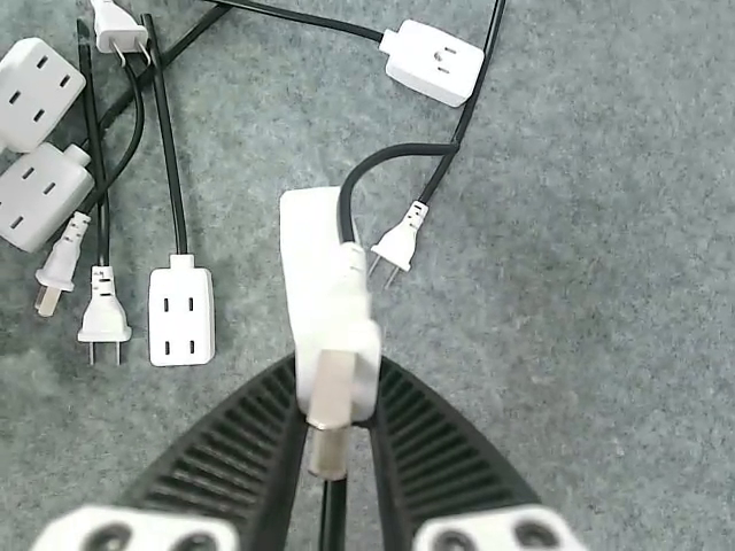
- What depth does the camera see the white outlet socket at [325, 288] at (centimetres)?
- 12.9 cm
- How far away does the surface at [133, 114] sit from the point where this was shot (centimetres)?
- 27.9 cm
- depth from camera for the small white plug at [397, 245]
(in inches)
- 11.7 in
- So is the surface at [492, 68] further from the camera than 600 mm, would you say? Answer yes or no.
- No
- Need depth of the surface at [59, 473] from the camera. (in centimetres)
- 26.7 cm
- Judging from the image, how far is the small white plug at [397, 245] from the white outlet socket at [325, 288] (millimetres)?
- 172 mm
